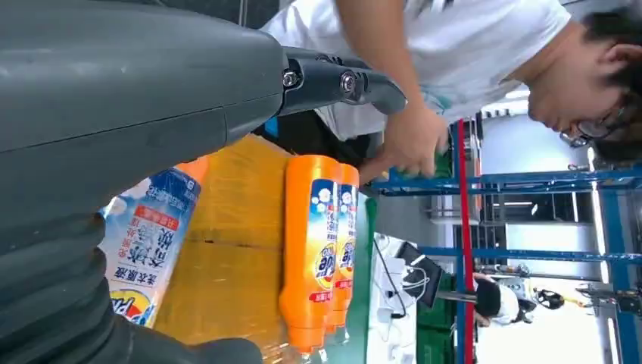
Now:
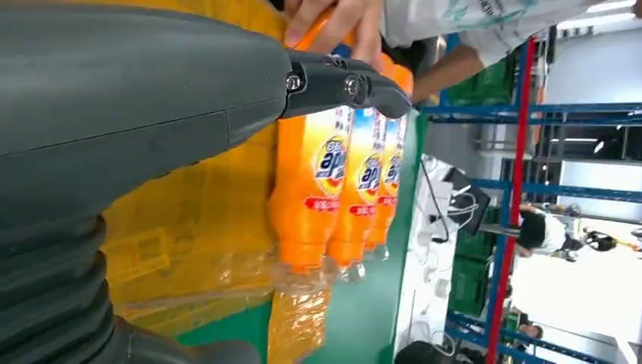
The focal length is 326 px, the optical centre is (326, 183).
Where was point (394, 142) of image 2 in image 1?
[346, 230]
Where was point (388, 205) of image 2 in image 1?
[344, 288]
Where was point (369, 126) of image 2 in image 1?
[322, 220]
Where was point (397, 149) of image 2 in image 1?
[349, 235]
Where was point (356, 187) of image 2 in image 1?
[314, 276]
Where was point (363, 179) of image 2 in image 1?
[320, 268]
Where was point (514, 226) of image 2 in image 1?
[470, 291]
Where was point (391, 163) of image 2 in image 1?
[345, 249]
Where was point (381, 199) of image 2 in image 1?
[338, 284]
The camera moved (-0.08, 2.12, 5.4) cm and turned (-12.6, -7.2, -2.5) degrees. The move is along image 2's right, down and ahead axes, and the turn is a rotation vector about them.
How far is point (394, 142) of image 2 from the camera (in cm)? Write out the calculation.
Match in image 1: (346, 230)
Lens distortion: small
Corrected for the turn = (346, 230) rotated by (12.6, 7.2, 2.5) degrees = (387, 160)
Parallax in y = 160 − 142 = 18 px
Pixels from centre = 160 − 183 = -23 px
Depth = (focal length × move down − pixels from centre × move ahead) ÷ parallax = (326 × 2.12 − (-23) × 5.4) ÷ 18 = (691.12 − (-124.2)) ÷ 18 = 815.32 ÷ 18 = 45.3 cm
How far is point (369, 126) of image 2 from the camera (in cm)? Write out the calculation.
Match in image 1: (322, 220)
Lens distortion: small
Corrected for the turn = (322, 220) rotated by (12.6, 7.2, 2.5) degrees = (363, 149)
Parallax in y = 149 − 126 = 23 px
Pixels from centre = 149 − 183 = -34 px
Depth = (focal length × move down − pixels from centre × move ahead) ÷ parallax = (326 × 2.12 − (-34) × 5.4) ÷ 23 = (691.12 − (-183.6)) ÷ 23 = 874.72 ÷ 23 = 38.0 cm
